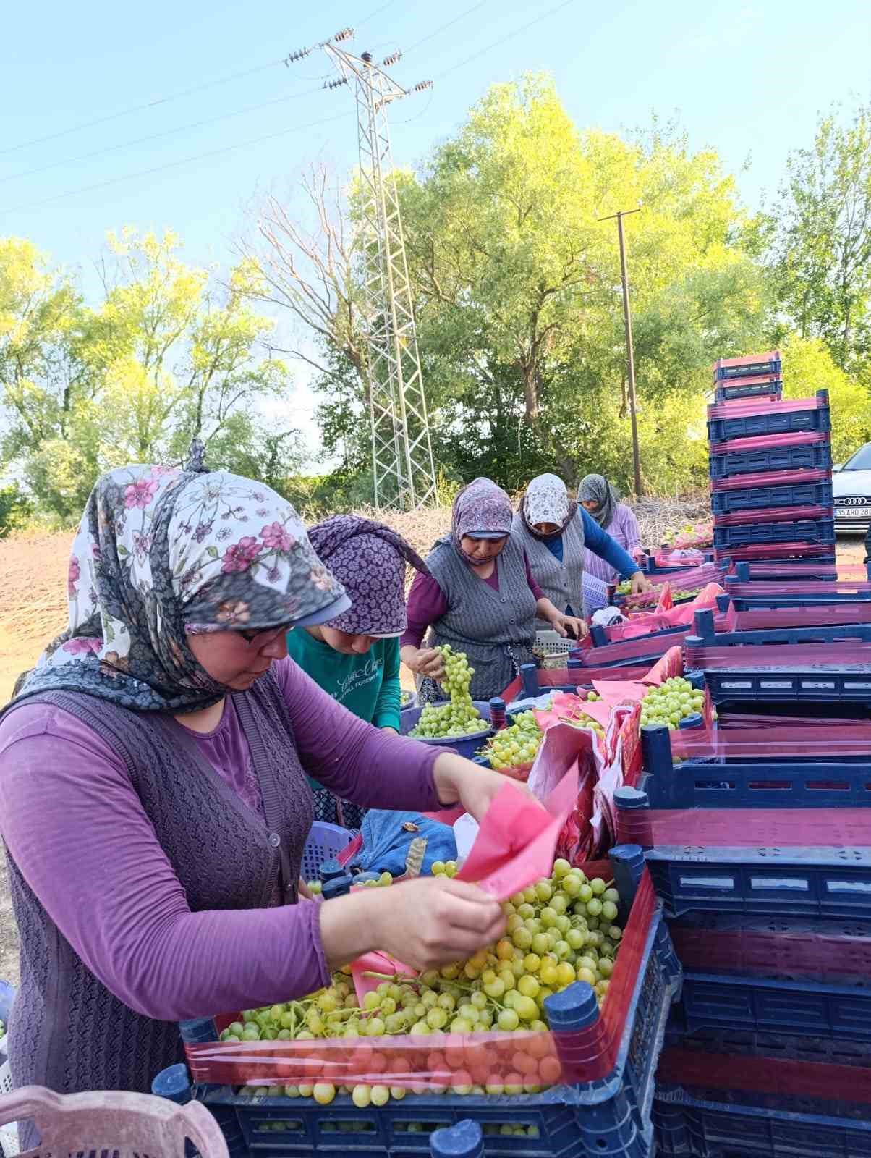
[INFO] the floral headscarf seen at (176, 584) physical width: 0.3 metres
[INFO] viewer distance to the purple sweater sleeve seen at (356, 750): 1.4 metres
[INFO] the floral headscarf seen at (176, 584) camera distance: 1.0 metres
